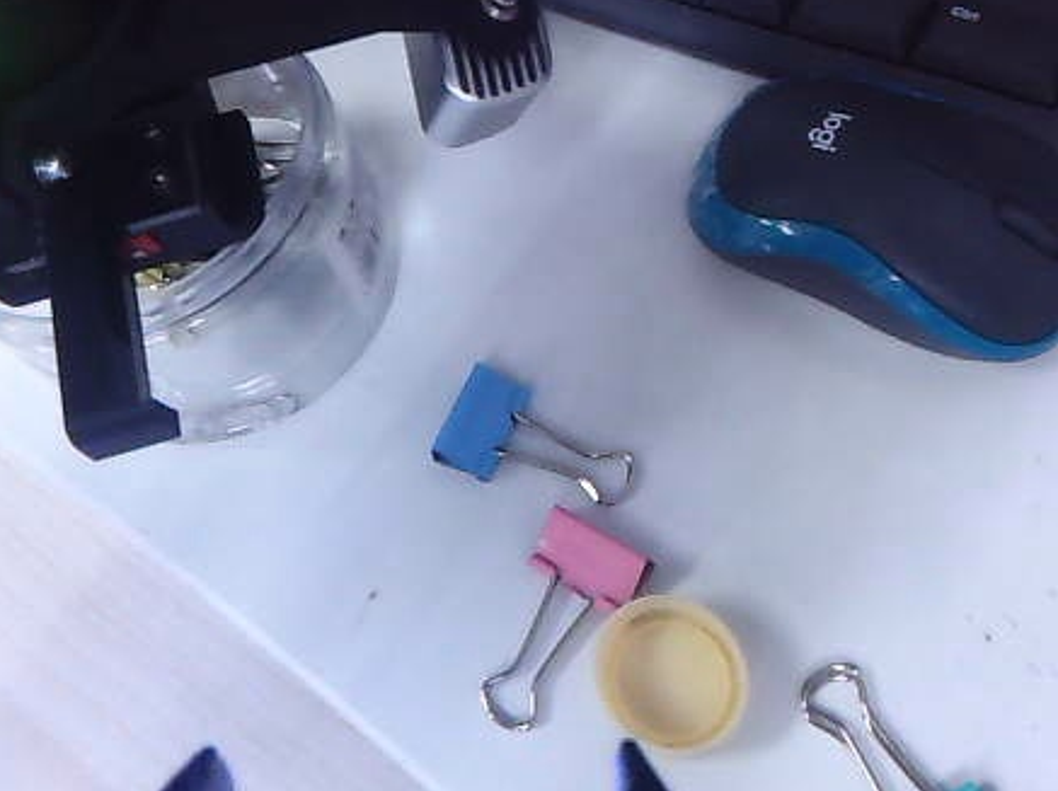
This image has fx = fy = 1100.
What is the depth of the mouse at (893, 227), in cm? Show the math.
Actual span: about 5.4 cm
Opposite edges: (855, 315), (948, 105)
Apparent span = sqrt((948 - 855)^2 + (315 - 105)^2) = 230 px
Distance from the camera = focal length * actual span / apparent span = 1100 * 5.4 / 230 = 25.8 cm
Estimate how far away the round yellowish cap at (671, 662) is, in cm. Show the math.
Actual span: about 3.1 cm
Opposite edges: (671, 598), (671, 748)
Apparent span = 748 - 598 = 150 px
Distance from the camera = focal length * actual span / apparent span = 1100 * 3.1 / 150 = 22.7 cm
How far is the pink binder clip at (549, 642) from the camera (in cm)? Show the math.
Actual span: about 4.8 cm
Opposite edges: (507, 729), (604, 534)
Apparent span = sqrt((604 - 507)^2 + (729 - 534)^2) = 218 px
Distance from the camera = focal length * actual span / apparent span = 1100 * 4.8 / 218 = 24.2 cm
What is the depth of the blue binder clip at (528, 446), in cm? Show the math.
Actual span: about 4.7 cm
Opposite edges: (454, 408), (623, 496)
Apparent span = sqrt((623 - 454)^2 + (496 - 408)^2) = 191 px
Distance from the camera = focal length * actual span / apparent span = 1100 * 4.7 / 191 = 27.1 cm
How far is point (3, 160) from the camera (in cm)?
17.8
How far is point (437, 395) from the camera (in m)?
0.286
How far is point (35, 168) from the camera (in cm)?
18.1
